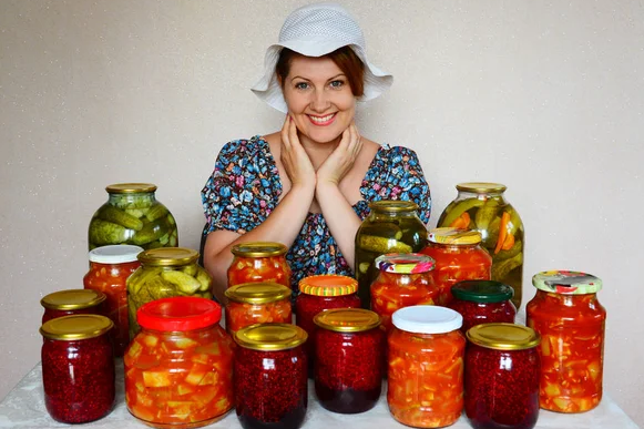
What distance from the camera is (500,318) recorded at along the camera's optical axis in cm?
99

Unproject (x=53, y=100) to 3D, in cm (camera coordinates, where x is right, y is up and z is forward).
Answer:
(-88, 37, 231)

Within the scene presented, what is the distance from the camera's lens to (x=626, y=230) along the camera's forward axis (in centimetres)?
243

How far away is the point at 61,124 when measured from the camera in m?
2.32

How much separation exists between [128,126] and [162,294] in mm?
1398

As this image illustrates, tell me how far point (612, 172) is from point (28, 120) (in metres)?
1.96

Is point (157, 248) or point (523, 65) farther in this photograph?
point (523, 65)

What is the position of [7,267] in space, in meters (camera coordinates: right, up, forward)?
(-1.08, -0.18, 2.42)

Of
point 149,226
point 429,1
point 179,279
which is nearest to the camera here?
point 179,279

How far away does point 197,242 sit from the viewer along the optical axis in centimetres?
240

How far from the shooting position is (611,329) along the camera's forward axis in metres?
2.49

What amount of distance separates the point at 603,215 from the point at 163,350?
6.31ft

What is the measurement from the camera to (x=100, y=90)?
90.3 inches

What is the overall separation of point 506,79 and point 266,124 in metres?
0.80

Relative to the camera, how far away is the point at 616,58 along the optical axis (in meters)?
2.31

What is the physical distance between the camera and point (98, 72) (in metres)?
2.29

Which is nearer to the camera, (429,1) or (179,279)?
(179,279)

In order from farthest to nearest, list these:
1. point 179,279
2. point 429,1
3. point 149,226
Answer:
point 429,1 > point 149,226 > point 179,279

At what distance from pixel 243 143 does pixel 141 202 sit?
73 cm

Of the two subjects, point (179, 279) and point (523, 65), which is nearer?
point (179, 279)

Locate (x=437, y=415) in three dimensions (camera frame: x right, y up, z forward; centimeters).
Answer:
(15, -25, 89)

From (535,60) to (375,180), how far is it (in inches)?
30.8

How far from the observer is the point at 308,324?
1042 mm
